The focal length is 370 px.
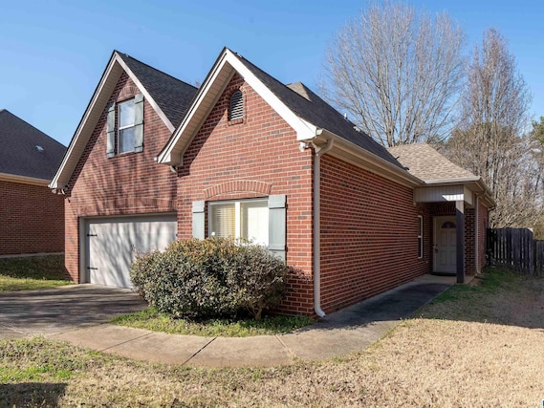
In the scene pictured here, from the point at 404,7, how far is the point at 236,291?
24525 mm

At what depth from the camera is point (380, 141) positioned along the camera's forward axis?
86.3ft

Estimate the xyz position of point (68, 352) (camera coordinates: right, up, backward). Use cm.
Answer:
(-286, -208, -516)

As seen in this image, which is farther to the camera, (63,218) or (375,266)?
(63,218)

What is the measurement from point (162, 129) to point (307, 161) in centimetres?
541

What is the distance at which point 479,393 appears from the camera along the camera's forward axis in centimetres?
412

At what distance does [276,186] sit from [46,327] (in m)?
4.90

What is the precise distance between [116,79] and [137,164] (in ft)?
10.0

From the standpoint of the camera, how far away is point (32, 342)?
555cm

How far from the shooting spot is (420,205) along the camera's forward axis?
13649 millimetres

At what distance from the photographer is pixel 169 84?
41.0 ft

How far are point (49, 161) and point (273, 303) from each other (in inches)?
607

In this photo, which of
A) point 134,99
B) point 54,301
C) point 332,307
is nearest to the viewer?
point 332,307

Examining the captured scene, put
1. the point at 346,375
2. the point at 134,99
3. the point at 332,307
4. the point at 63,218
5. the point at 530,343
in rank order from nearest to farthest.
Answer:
the point at 346,375
the point at 530,343
the point at 332,307
the point at 134,99
the point at 63,218

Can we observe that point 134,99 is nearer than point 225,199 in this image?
No

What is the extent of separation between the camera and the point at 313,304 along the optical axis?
6.80 meters

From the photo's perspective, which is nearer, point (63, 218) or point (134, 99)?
point (134, 99)

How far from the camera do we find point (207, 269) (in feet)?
21.0

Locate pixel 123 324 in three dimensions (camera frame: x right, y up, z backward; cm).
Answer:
(-274, -223, -682)

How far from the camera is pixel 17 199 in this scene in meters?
14.6

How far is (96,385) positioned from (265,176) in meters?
4.64

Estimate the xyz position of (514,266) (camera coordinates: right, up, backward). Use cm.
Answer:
(1143, -293, -1799)

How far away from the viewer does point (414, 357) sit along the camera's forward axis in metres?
5.14
